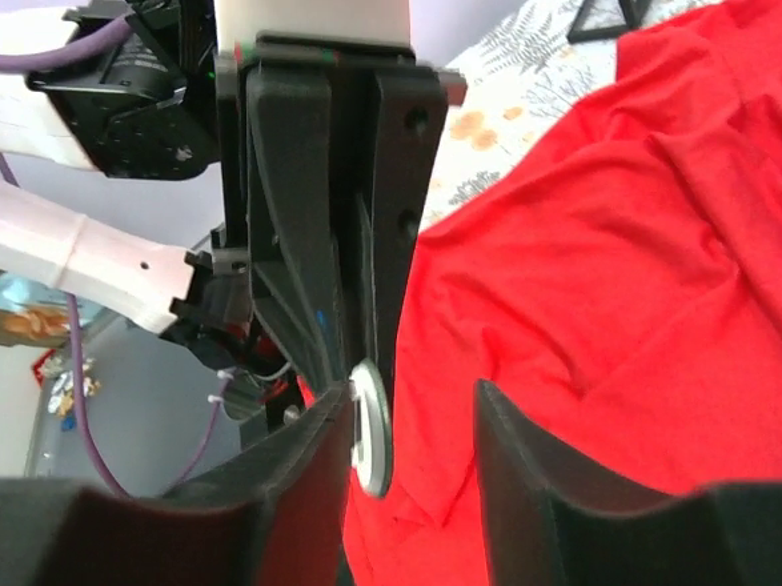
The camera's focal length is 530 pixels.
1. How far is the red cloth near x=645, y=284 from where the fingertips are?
0.283 m
